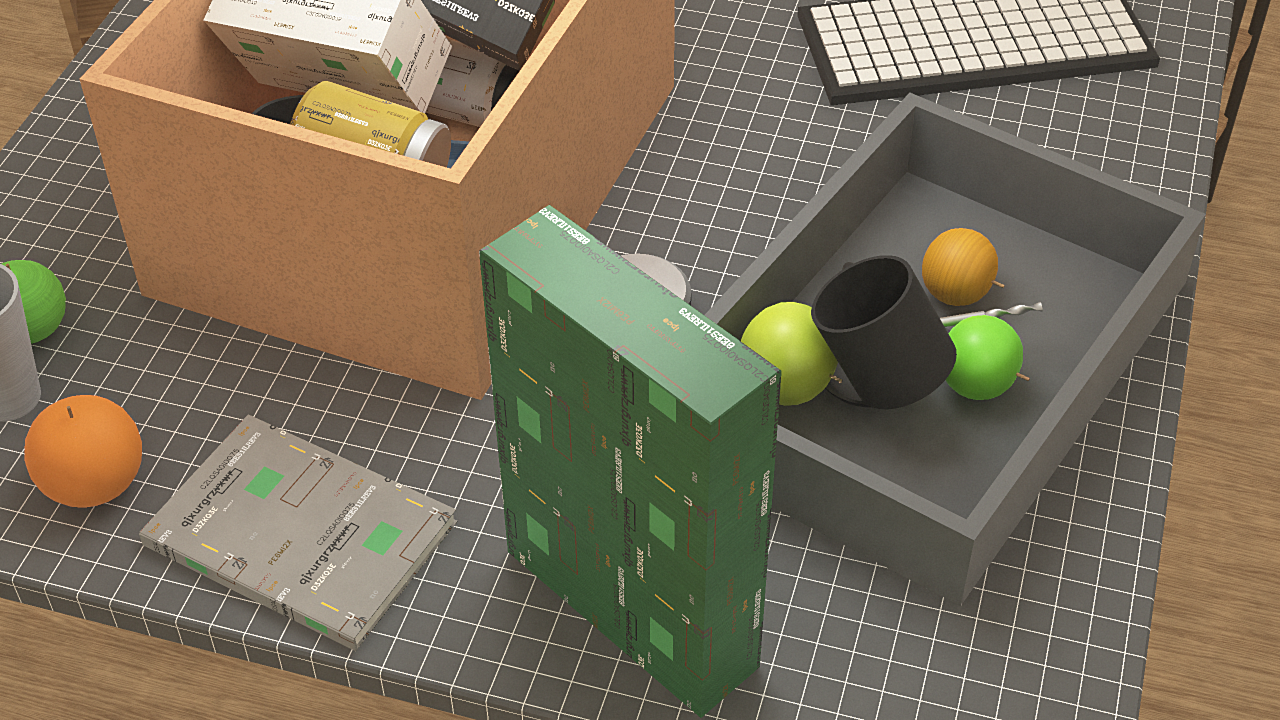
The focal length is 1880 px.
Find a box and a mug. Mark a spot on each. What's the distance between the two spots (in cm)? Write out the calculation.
Box: pixel (336, 45), depth ≈ 140.2 cm
Mug: pixel (889, 343), depth ≈ 130.5 cm
Offset across the image ≈ 45.7 cm
Depth offset = 140.2 - 130.5 = 9.7 cm
Distance = sqrt(offset across the image^2 + depth offset^2) = sqrt(45.7^2 + 9.7^2) = 46.7 cm
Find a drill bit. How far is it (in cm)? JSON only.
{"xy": [992, 312], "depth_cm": 142.1}
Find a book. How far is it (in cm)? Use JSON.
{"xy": [300, 530], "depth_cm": 132.6}
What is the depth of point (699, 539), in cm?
110.0
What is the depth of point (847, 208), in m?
1.507
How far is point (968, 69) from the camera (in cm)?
166.4
